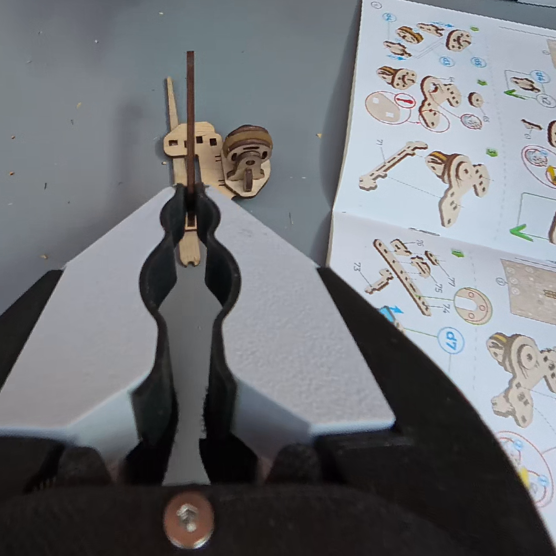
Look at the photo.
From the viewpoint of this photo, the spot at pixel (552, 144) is 223 mm away.
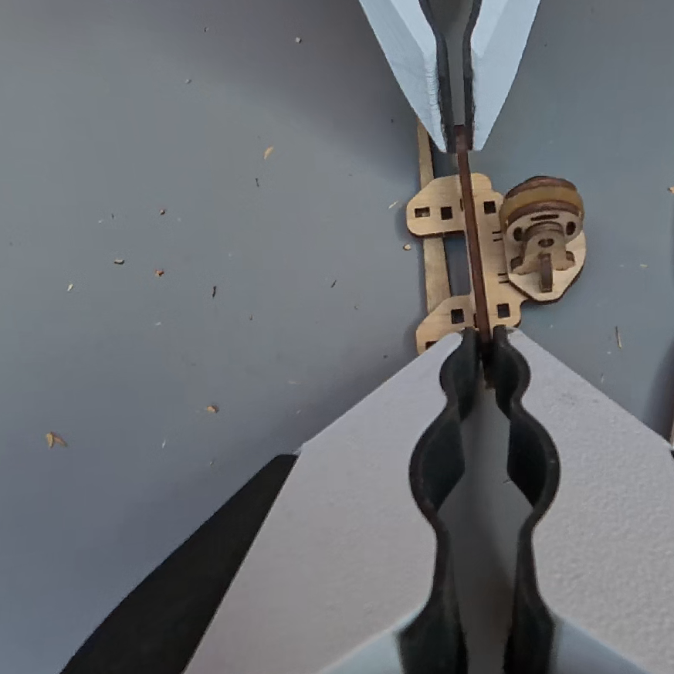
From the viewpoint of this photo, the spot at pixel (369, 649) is 66 mm away.
